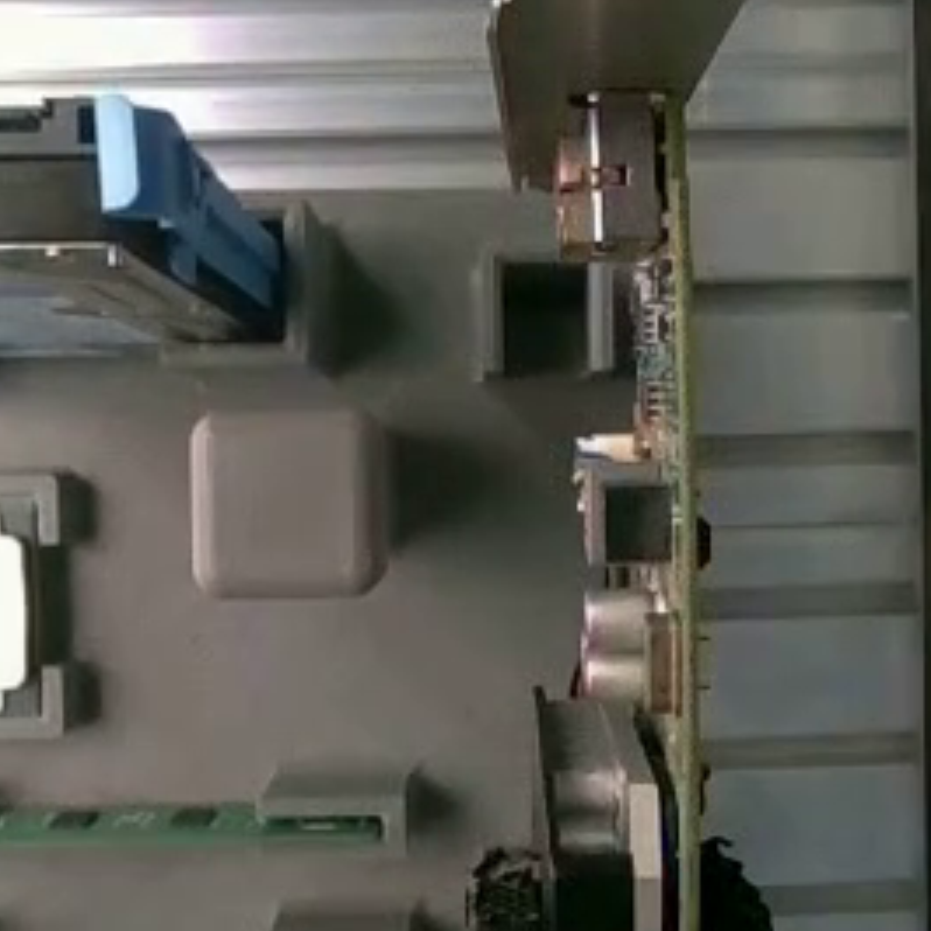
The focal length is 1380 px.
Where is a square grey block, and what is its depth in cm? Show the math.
Pixel: (288, 484)
Opposite edges: (195, 506), (387, 500)
Span in pixels = sqrt((387 - 195)^2 + (506 - 500)^2) = 192 px
Real span: about 2.9 cm
Depth = focal length * real span / span in pixels = 1380 * 2.9 / 192 = 20.8 cm
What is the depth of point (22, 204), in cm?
19.7
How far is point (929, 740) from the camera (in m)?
0.347
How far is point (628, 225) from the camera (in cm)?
13.9
